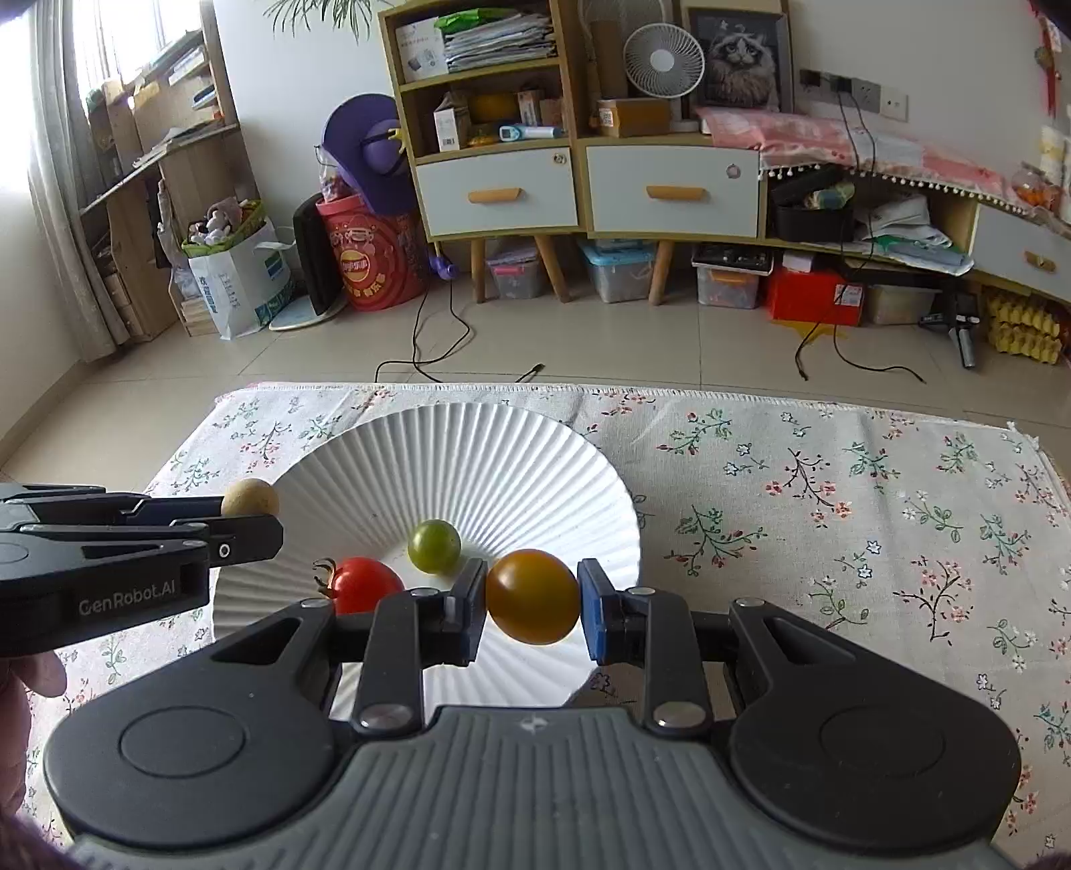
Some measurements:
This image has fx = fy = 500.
Which of the red tomato @ 364,583 and the white ribbed plate is at the front, depth-wise?
The red tomato.
teleop here, will the green tomato @ 434,544 fit between the pads at 0.01 m open? (yes/no)
No.
Camera-to-green tomato @ 434,544 range? Roughly is fine.
0.24 m.
Guess how far the tan round fruit is from the lens. Roughly is fine.
0.18 m.
As seen in the photo, which lies farther from the camera: the orange tomato @ 531,596 or the floral cloth?
The floral cloth.
Please compute the straight-line distance between the green tomato @ 434,544 and the white ribbed plate @ 468,456. Roughly is fine.
0.06 m.
